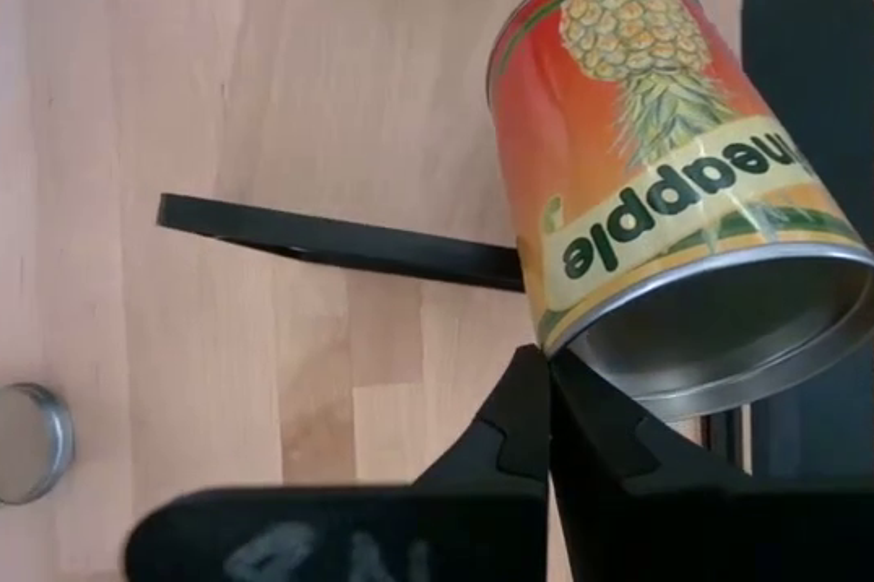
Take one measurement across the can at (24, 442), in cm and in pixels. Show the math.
Real size ~ 7.3 cm
Edge pixels: (24, 384), (24, 503)
Size in the image = 503 - 384 = 119 px
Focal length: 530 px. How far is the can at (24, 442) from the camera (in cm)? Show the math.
Distance from the camera = focal length * real size / size in the image = 530 * 7.3 / 119 = 32.5 cm
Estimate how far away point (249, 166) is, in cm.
34.1
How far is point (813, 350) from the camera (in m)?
0.125
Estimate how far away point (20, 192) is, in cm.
32.7
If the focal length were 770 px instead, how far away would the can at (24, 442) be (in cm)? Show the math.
Distance from the camera = focal length * real size / size in the image = 770 * 7.3 / 119 = 47.2 cm
